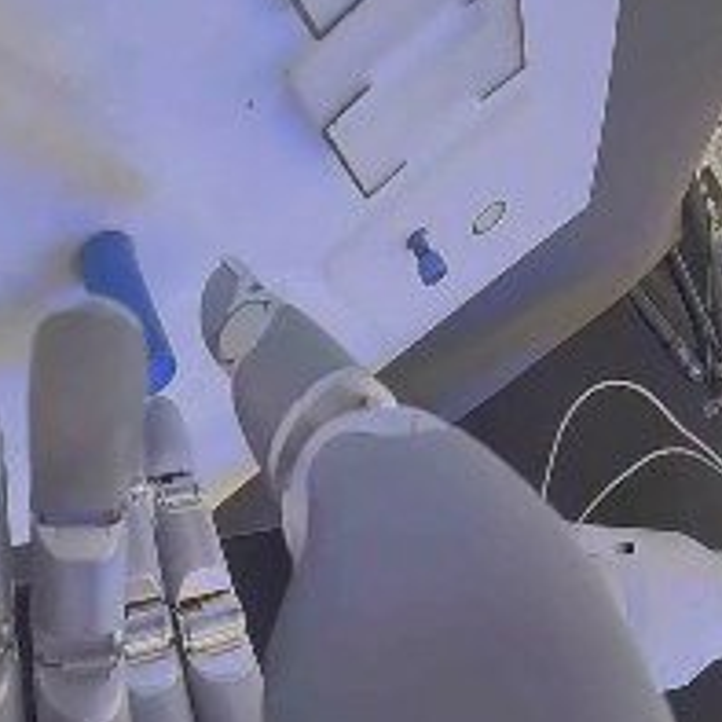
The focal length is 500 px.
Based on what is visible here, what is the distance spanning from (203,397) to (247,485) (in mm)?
174

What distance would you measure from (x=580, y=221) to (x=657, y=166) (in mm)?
84

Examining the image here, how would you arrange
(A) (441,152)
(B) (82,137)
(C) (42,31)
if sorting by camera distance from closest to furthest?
1. (C) (42,31)
2. (B) (82,137)
3. (A) (441,152)

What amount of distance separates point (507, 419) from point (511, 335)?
24.1cm

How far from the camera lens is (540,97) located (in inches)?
8.36

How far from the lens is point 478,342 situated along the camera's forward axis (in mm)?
470

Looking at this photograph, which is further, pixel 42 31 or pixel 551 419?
pixel 551 419

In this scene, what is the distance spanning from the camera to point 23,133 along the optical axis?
0.101 metres

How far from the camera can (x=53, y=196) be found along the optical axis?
4.66 inches

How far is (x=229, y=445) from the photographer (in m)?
0.319

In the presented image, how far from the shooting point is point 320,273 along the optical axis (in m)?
0.228

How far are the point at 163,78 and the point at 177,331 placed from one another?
0.325 ft

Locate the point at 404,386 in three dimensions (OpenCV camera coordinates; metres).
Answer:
(0.040, 0.018, 0.451)

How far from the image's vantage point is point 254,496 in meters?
0.456

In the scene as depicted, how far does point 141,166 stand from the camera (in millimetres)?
132

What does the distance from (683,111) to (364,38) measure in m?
0.299

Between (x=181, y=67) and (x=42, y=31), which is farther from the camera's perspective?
(x=181, y=67)

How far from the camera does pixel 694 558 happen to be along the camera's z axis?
13.81 inches

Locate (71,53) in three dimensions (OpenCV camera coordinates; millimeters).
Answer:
(-63, -60, 96)

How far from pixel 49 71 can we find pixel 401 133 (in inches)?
3.98

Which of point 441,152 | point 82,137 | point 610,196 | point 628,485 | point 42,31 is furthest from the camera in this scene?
point 628,485

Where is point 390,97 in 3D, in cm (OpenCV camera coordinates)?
(0.9, -6.2, 14.1)

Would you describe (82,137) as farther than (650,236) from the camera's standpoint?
No
